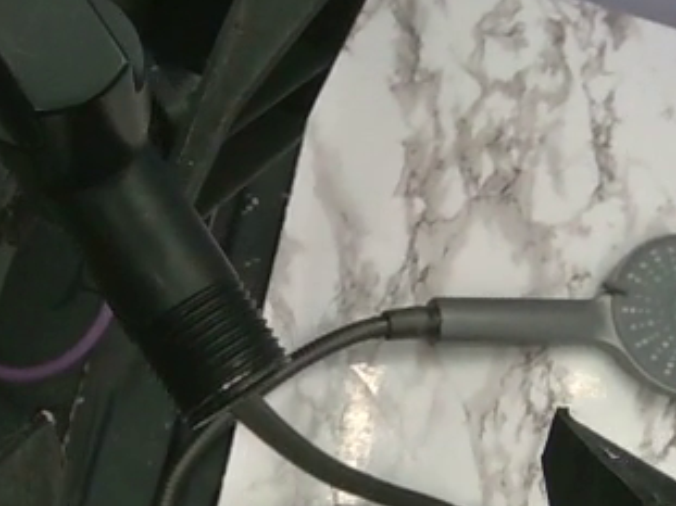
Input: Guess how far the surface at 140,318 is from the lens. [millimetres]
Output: 128 mm
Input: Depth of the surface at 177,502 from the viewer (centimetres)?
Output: 49.9 cm
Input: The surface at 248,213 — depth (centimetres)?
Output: 58.3 cm
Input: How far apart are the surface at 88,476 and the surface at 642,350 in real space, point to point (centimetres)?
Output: 36.5 cm
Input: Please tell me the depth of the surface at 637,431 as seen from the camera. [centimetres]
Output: 57.2 cm
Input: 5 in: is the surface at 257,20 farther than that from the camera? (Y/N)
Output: Y
